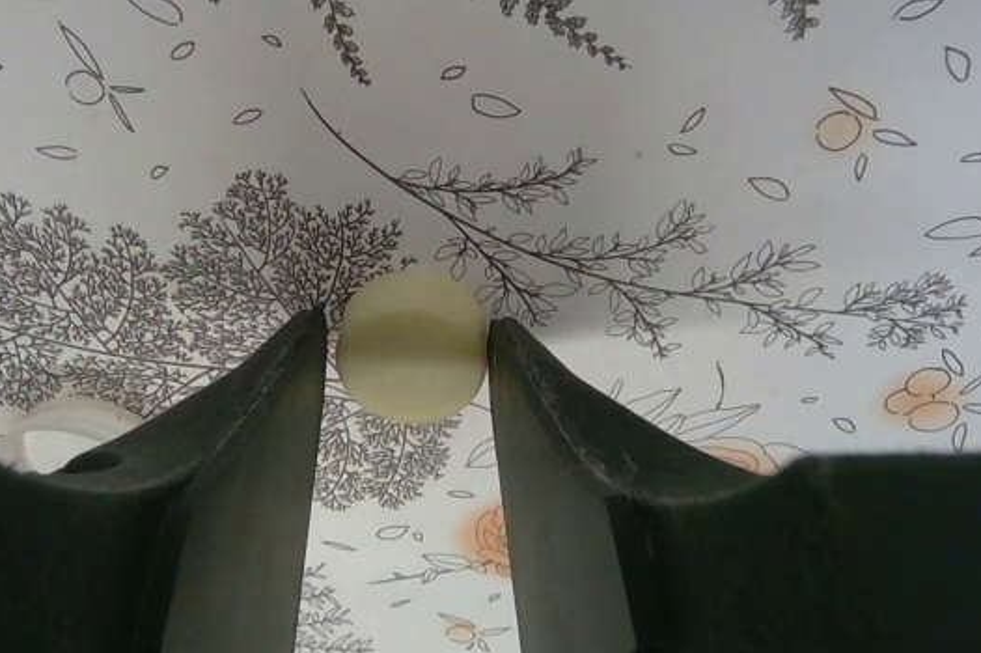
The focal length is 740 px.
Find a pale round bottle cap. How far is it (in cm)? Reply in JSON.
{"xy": [407, 351], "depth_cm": 13.9}
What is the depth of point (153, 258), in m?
0.148
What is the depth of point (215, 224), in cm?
14.3
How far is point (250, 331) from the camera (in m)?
0.155
